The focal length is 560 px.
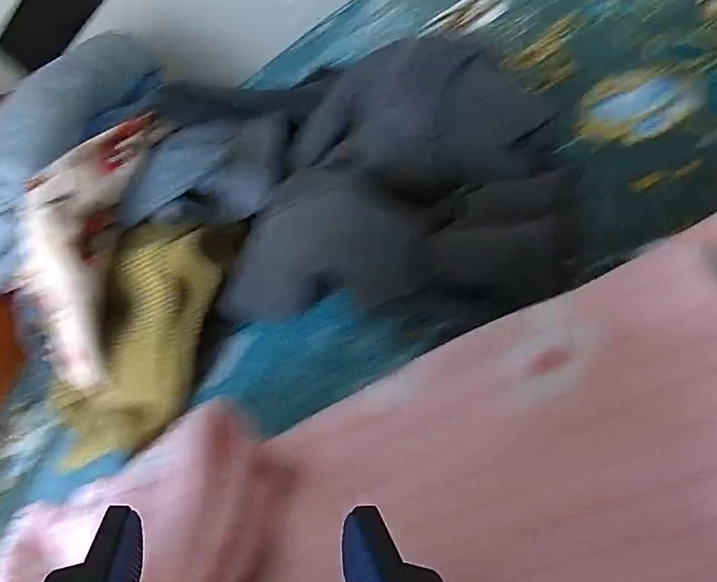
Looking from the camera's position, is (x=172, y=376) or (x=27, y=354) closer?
(x=172, y=376)

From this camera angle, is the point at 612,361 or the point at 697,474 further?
the point at 612,361

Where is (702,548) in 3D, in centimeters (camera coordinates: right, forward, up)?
(8.3, 10.1, -5.3)

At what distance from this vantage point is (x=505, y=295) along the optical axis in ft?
0.75

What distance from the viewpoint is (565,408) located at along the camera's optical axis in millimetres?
152

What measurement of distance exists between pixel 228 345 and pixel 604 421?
336mm

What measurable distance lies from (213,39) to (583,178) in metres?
1.72

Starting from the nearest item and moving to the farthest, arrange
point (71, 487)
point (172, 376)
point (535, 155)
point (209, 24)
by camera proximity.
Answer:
point (535, 155)
point (172, 376)
point (71, 487)
point (209, 24)

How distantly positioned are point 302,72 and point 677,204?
0.96 meters

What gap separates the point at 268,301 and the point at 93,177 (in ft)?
0.64

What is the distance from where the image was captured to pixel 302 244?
0.988 feet

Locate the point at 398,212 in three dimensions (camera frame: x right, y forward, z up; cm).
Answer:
(1.8, 24.3, 3.4)

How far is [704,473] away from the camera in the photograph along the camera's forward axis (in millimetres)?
110

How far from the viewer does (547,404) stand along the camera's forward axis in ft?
0.52

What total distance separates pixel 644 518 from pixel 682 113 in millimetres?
210

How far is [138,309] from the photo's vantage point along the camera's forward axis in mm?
426

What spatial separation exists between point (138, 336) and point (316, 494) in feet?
0.90

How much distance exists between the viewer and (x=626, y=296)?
0.16m

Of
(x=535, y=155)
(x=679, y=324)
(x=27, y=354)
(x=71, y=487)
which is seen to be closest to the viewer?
(x=679, y=324)

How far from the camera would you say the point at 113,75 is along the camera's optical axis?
1188mm

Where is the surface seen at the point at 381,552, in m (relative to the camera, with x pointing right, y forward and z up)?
(0.006, 0.095, -0.047)

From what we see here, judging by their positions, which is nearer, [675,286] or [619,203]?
[675,286]

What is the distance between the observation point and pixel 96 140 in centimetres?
44.9
